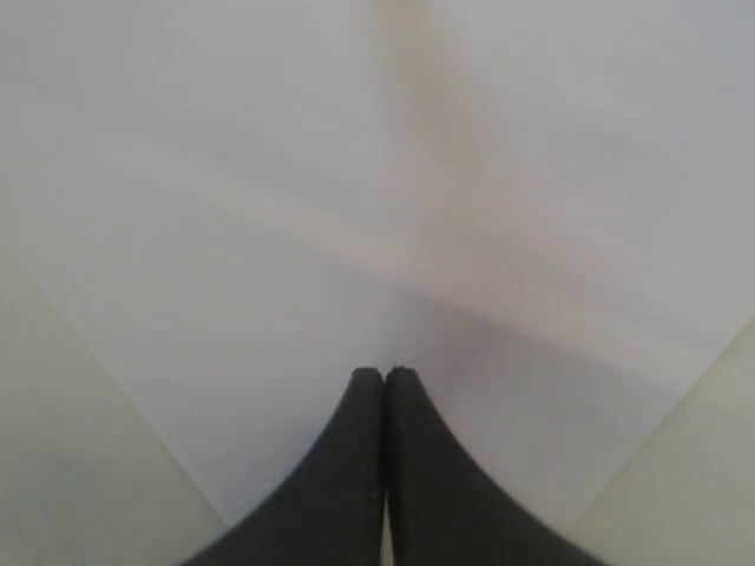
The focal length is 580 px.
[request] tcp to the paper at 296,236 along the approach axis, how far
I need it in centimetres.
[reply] Still 3.5 cm.
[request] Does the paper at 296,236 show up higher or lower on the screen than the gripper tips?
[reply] The paper at 296,236 is higher in the camera image.
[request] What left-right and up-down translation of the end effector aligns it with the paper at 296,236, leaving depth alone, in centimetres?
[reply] I'd say 2.1 cm to the left and 2.6 cm up.
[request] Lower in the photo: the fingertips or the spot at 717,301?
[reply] The fingertips are lower in the photo.
